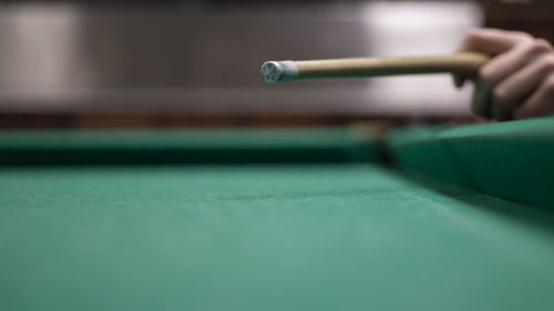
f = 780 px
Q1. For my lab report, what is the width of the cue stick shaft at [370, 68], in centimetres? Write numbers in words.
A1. one centimetre

